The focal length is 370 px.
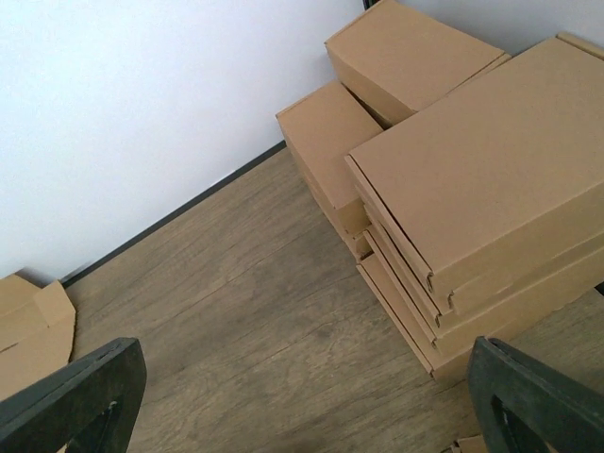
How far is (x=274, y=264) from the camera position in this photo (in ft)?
1.602

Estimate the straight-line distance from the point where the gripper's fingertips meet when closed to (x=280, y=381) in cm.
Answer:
34.0

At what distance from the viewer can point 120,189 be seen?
56.9 centimetres

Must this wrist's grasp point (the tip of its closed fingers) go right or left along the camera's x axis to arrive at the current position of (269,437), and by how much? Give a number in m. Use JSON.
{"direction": "left", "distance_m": 0.033}

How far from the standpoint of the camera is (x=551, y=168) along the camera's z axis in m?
0.242

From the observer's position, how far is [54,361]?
1.754 ft

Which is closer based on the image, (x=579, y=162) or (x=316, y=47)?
(x=579, y=162)

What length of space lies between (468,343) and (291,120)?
1.042ft

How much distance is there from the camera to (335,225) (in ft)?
1.475

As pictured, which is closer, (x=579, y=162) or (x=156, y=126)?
(x=579, y=162)

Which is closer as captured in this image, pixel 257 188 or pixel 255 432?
pixel 255 432

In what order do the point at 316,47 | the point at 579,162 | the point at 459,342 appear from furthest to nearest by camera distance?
the point at 316,47, the point at 459,342, the point at 579,162

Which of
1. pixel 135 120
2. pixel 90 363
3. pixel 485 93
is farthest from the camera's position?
pixel 135 120

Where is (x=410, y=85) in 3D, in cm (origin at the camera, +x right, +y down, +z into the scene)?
(10.2, -13.1, 34.2)

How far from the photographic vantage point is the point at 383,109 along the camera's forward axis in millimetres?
384

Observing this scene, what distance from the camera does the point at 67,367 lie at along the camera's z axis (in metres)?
0.075

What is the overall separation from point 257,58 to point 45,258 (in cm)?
47.0

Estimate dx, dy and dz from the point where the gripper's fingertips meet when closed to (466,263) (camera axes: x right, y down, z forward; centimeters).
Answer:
(10.7, -1.0, 14.4)

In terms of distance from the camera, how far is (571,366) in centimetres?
31.8

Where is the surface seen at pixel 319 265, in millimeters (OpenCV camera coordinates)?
(24, 49, 463)

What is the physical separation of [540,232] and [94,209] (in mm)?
588

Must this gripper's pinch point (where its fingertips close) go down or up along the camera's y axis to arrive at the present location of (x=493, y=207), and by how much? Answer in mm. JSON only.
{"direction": "up", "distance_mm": 47}

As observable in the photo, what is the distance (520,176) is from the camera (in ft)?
0.811

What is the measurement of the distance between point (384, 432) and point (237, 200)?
37.4cm

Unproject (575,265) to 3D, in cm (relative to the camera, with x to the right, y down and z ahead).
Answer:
(22.4, 3.2, 29.6)

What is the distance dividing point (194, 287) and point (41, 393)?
18.39 inches

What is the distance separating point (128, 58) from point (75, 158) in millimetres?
163
